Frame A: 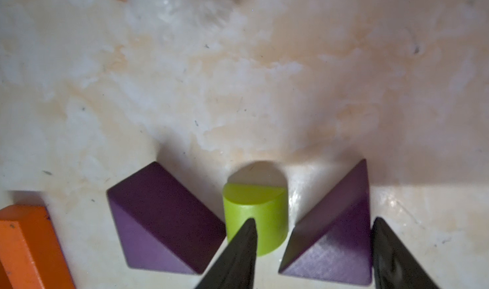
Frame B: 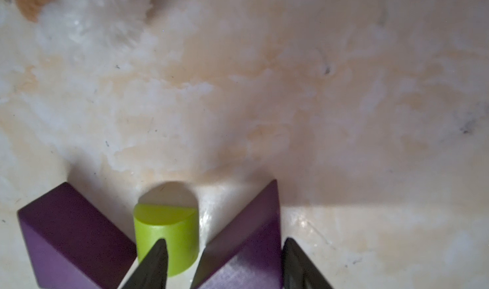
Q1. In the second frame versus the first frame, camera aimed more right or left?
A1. Right.

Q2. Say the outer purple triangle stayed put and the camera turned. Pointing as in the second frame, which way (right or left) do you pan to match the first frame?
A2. Left.

